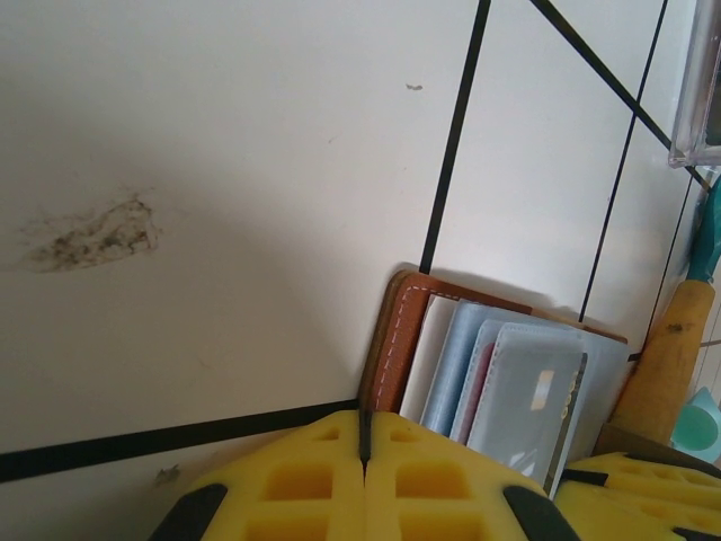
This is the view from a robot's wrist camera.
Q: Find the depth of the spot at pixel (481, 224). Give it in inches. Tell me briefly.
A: 4.4 inches from the camera.
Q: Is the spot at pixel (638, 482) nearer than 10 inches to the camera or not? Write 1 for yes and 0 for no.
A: 1
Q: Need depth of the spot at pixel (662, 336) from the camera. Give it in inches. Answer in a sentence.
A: The camera is 9.3 inches from the spot at pixel (662, 336).
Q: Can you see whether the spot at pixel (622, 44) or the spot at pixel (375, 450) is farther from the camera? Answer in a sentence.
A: That would be the spot at pixel (622, 44).
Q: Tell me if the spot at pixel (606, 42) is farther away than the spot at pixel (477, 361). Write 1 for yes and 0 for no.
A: 1
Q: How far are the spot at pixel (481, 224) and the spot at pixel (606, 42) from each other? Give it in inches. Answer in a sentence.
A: I get 3.1 inches.
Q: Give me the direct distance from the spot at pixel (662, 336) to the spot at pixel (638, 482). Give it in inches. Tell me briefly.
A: Around 4.1 inches.
